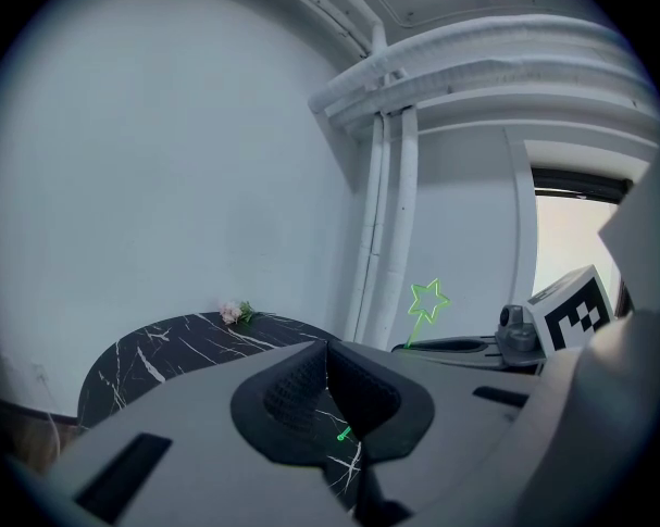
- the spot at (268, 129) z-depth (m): 0.732
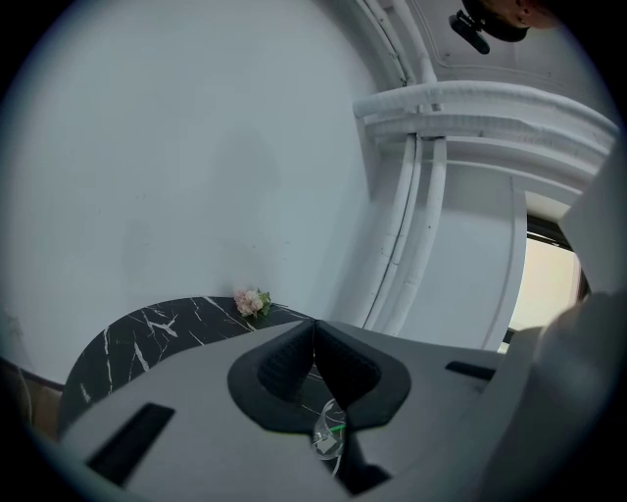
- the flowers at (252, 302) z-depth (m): 0.518
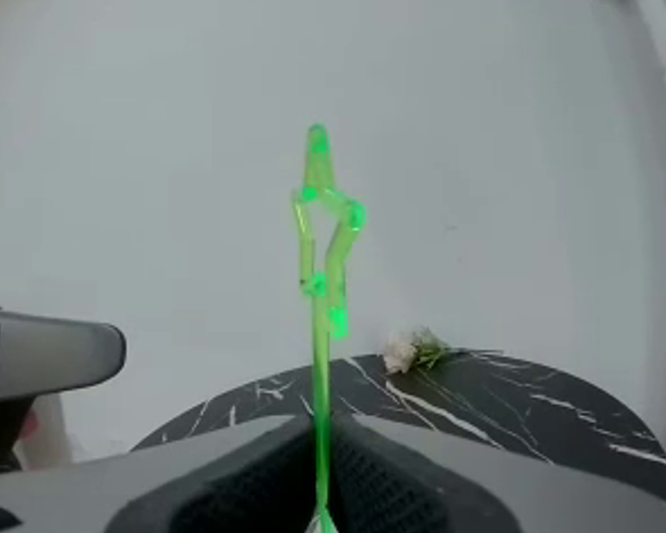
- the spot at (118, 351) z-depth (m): 0.129
